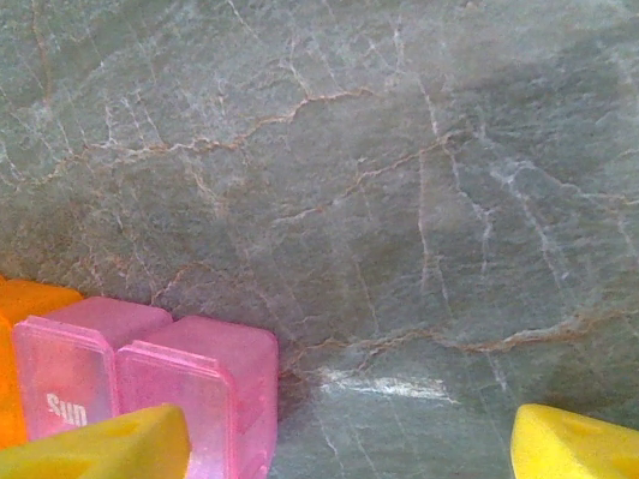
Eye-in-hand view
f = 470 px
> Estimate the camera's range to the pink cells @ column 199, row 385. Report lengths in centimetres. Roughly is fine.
Roughly 9cm
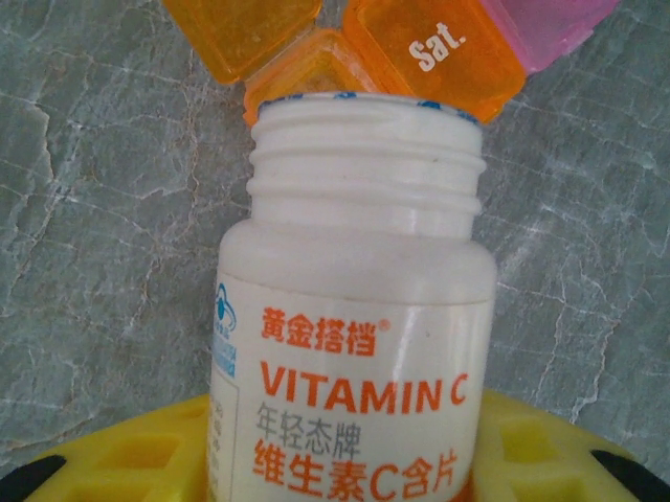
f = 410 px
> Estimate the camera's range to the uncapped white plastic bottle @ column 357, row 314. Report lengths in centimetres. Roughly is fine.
Roughly 5cm
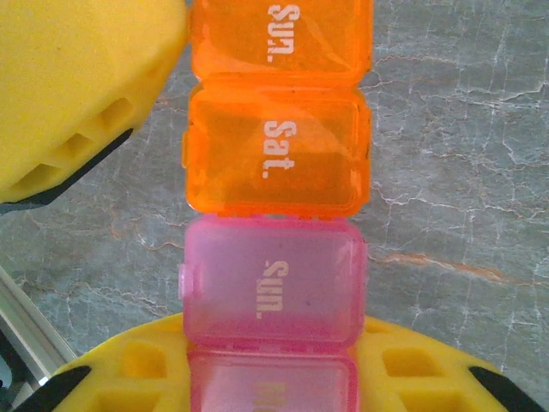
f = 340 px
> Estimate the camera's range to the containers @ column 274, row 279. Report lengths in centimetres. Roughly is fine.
Roughly 7cm
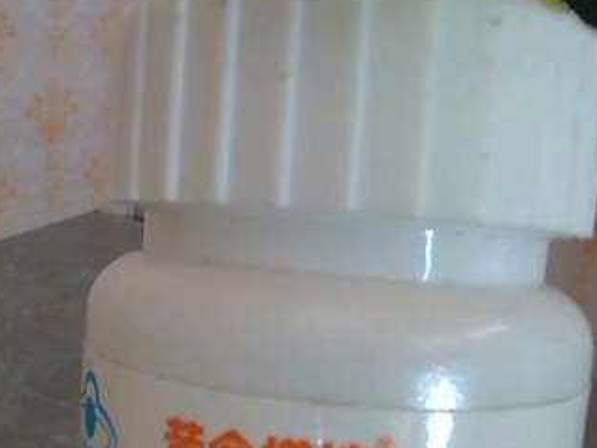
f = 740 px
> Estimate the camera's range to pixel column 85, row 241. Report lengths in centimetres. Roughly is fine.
Roughly 63cm
